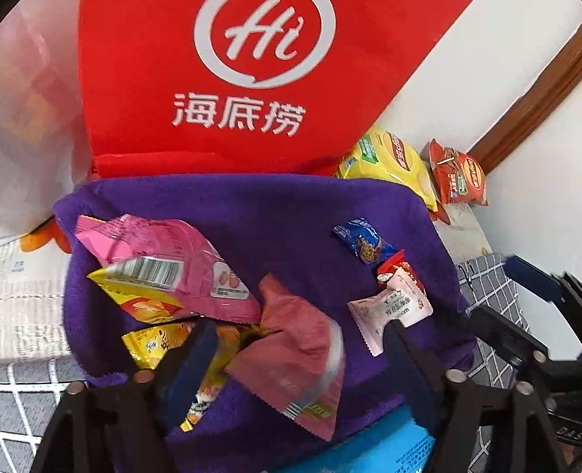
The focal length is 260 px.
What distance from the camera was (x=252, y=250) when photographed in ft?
0.702

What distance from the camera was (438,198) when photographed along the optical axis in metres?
0.412

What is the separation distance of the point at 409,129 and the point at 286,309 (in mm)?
390

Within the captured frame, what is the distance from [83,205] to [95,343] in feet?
0.313

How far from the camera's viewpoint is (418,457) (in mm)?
111

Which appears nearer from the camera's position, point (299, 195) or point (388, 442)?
point (388, 442)

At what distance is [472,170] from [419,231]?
0.304 metres

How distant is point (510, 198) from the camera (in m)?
0.452

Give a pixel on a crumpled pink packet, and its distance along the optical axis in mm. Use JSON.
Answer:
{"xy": [305, 341], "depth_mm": 138}

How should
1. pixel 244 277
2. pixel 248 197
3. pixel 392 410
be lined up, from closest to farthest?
pixel 392 410 < pixel 244 277 < pixel 248 197

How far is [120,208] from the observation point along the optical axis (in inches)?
6.67

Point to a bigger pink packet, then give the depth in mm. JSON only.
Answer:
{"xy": [168, 257], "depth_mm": 115}

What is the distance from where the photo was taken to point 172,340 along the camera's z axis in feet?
0.426

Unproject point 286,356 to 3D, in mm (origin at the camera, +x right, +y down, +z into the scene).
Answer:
(-2, 64, 129)

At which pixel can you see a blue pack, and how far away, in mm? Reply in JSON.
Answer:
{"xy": [346, 469], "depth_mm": 101}

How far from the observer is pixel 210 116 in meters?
0.164

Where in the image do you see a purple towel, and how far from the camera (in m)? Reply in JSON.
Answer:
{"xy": [287, 213], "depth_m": 0.243}

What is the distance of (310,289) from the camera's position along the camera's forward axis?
0.703 ft

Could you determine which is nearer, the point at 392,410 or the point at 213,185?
the point at 392,410

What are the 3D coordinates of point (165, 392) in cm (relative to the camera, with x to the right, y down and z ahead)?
(-3.8, 4.5, 6.1)

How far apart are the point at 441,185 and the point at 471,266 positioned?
0.155m
